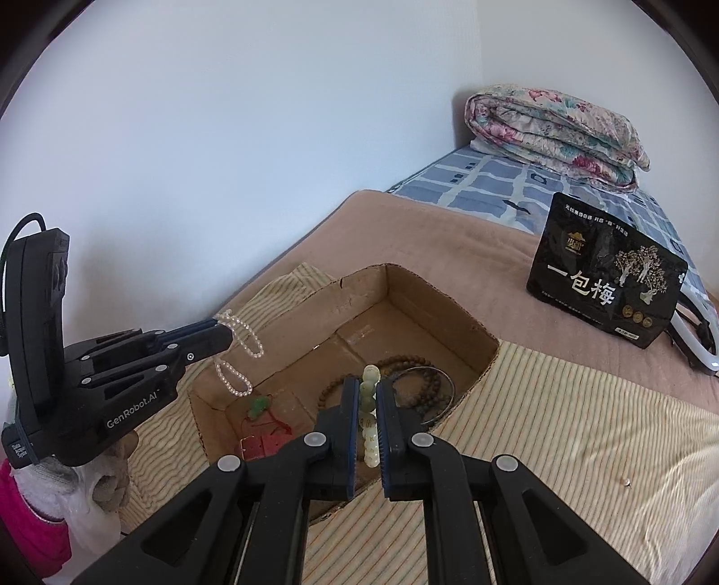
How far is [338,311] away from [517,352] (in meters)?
0.22

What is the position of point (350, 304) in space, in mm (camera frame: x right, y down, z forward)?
(-13, -10, 323)

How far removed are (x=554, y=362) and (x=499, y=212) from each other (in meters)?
0.38

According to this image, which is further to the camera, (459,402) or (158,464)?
(158,464)

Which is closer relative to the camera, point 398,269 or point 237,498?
point 237,498

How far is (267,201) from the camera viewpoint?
1.336 feet

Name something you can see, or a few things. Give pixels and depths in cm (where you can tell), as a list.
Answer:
- red watch strap (263,446): 18.7 cm
- black snack bag (607,284)
- white pearl necklace (246,392)
- white ring light (694,333)
- open cardboard box (429,291): 28.2 cm
- pale jade bead bracelet (370,410)

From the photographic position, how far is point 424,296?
0.29m

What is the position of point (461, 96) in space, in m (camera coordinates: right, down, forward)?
(0.400, -0.869, 0.804)

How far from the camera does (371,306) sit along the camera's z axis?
13.55 inches

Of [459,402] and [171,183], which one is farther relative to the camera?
[171,183]

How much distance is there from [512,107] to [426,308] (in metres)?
0.92

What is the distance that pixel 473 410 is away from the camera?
0.25 meters

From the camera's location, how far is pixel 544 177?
0.70m

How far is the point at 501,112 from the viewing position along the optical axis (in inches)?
27.55

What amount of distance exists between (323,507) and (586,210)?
426 mm

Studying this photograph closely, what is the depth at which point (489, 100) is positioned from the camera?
2.231 ft

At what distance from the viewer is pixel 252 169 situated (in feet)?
1.18
